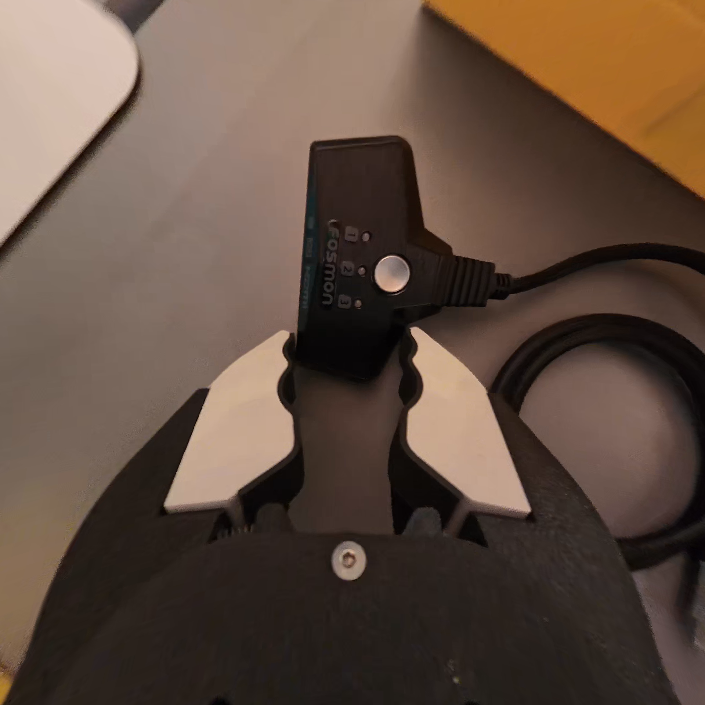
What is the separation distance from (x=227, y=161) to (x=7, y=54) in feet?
0.404

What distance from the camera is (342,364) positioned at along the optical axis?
137mm

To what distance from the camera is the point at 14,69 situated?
0.151 meters

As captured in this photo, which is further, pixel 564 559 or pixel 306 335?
pixel 306 335

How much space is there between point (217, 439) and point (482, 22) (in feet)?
0.732

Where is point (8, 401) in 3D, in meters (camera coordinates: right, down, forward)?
(-0.174, 0.025, 0.150)

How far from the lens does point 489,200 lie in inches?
6.08

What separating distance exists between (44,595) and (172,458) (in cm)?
16.4

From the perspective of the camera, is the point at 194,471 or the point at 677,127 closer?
the point at 194,471

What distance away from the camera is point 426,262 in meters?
0.123

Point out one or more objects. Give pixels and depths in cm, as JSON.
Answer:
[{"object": "yellow-brown box", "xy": [591, 84], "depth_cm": 14.2}, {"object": "grey table", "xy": [172, 267], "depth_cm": 15.3}, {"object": "black HDMI switch", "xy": [354, 244], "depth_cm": 12.2}]

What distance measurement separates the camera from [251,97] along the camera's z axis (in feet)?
0.512

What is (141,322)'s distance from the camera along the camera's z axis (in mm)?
152

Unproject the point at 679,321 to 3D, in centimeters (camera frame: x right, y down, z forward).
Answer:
(16.7, -1.6, 15.2)

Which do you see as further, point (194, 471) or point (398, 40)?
point (398, 40)

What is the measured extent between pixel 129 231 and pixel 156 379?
7.8 centimetres

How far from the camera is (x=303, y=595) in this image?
4.5 cm

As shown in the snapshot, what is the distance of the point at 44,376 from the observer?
150mm
